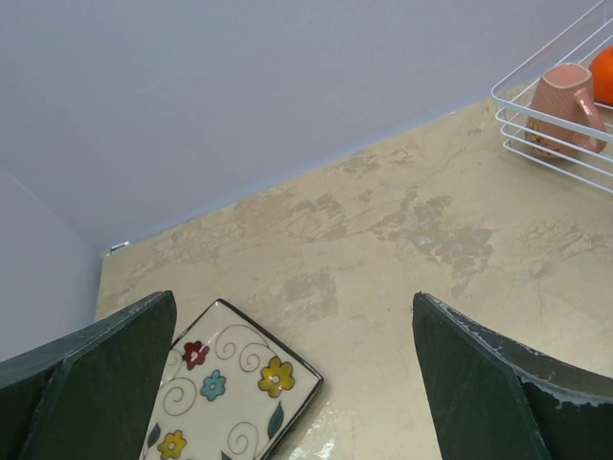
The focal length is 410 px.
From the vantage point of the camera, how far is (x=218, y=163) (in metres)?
0.718

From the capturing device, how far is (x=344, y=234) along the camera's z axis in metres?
0.632

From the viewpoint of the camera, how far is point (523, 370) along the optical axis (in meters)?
0.078

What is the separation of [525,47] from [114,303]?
813 millimetres

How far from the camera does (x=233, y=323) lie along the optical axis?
0.569 meters

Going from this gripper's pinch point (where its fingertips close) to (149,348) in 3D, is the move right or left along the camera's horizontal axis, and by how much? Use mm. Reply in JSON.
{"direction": "left", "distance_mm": 42}

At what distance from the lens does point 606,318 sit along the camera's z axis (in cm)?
44.1

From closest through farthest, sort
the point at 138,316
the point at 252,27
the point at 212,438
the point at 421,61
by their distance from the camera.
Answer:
the point at 138,316 < the point at 212,438 < the point at 252,27 < the point at 421,61

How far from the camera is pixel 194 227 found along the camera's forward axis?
0.750 metres

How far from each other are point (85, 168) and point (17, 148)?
0.095 meters

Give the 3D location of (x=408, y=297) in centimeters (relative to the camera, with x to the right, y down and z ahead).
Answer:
(13.2, 8.7, 53.2)

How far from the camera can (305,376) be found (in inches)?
19.28

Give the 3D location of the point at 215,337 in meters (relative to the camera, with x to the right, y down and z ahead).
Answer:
(-0.125, 0.148, 0.568)

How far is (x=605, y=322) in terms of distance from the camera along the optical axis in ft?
1.442

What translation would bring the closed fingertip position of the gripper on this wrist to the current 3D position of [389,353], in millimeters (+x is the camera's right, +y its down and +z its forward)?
(105, 123, 346)

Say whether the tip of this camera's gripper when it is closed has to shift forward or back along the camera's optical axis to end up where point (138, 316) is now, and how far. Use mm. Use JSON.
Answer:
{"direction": "back", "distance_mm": 31}

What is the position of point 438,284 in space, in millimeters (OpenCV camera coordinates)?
(170, 70, 531)

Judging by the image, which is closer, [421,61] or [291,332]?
[291,332]

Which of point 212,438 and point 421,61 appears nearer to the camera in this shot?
point 212,438

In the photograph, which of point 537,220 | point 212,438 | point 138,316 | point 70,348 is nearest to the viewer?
point 70,348

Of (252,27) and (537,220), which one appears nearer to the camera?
(537,220)

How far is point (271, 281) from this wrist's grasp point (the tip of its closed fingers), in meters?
0.475

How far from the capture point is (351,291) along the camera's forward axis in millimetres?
564

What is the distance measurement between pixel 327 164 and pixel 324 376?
1.263 feet

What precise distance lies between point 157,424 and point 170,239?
1.093 ft

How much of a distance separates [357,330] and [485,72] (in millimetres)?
499

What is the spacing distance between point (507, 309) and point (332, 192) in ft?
1.078
